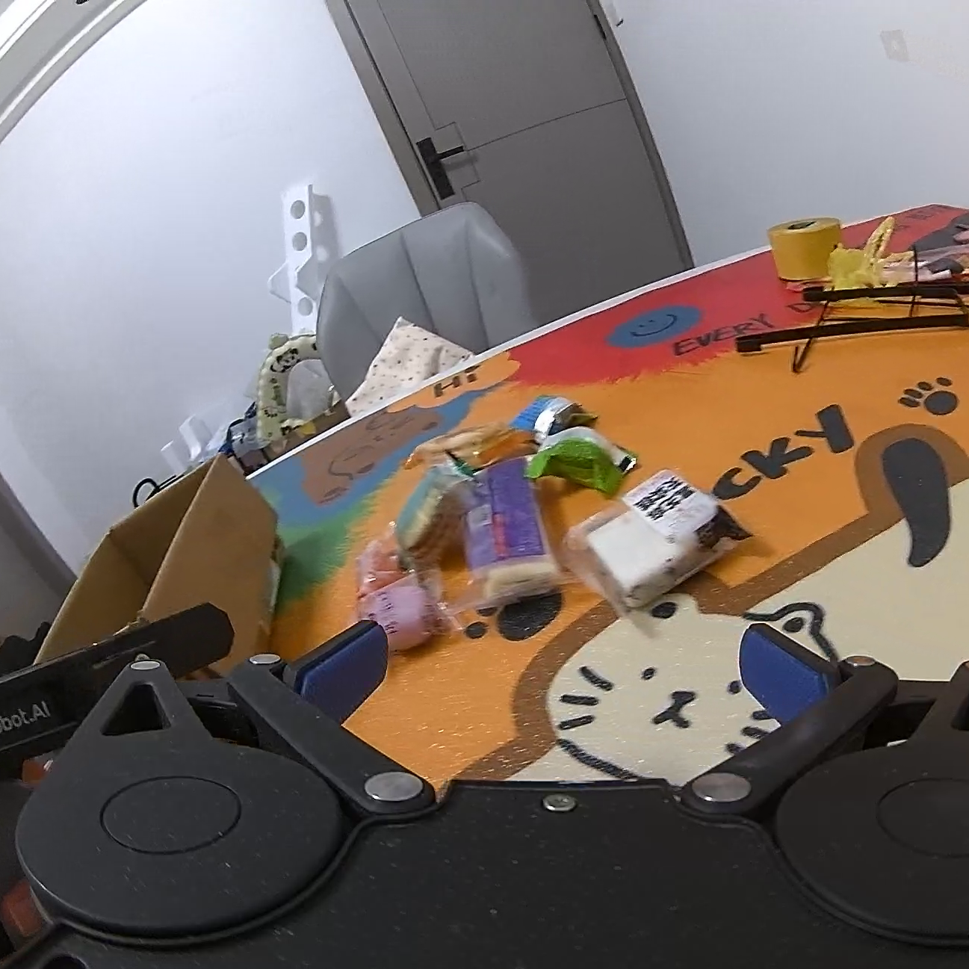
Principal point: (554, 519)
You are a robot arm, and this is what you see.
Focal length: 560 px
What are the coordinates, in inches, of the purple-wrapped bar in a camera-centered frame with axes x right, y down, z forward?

[-1.1, 0.7, 11.6]

